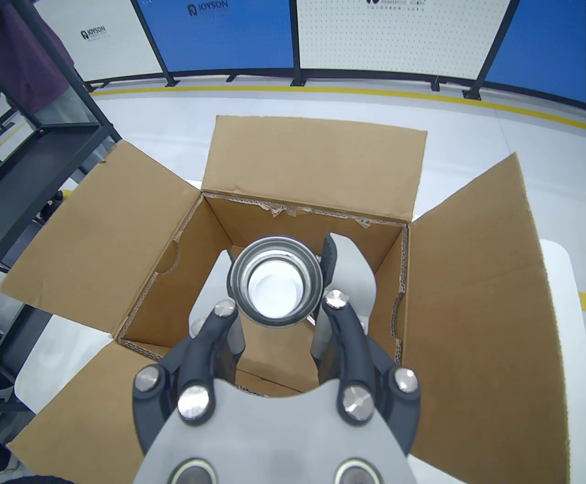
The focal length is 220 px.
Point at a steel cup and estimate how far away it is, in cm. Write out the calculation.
Pixel: (269, 294)
Edges: (256, 240), (297, 322)
Size in pixels = sqrt((297 - 256)**2 + (322 - 240)**2) = 92 px
Actual size ~ 4.0 cm
Depth = focal length * actual size / size in pixels = 220 * 4.0 / 92 = 9.6 cm
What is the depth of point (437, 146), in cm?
141.7
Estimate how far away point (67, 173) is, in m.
0.498
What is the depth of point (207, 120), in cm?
183.4
